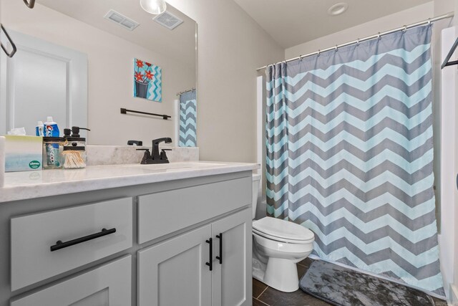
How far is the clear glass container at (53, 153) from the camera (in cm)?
87.5
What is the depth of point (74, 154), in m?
0.875
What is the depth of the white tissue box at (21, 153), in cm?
79.4
